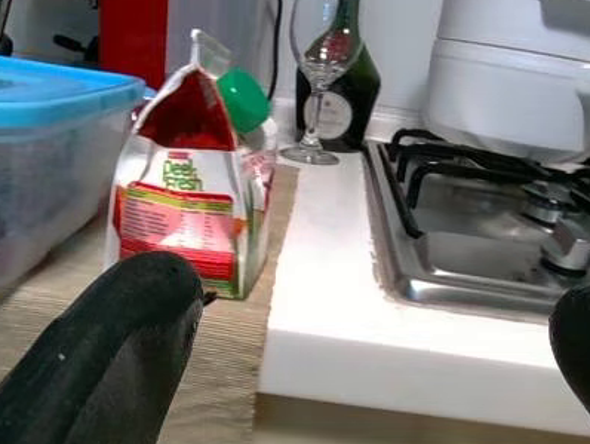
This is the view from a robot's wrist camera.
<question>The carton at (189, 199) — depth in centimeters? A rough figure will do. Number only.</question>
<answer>26</answer>
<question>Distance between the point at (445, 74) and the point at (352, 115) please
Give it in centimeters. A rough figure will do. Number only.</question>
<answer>13</answer>
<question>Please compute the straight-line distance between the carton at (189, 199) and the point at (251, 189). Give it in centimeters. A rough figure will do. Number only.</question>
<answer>3</answer>
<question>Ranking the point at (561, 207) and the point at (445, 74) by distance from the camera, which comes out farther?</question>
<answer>point at (445, 74)</answer>
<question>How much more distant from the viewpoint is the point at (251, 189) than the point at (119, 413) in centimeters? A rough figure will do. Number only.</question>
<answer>20</answer>
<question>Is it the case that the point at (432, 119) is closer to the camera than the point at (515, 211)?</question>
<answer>no</answer>
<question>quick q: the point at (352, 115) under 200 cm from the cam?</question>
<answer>yes</answer>
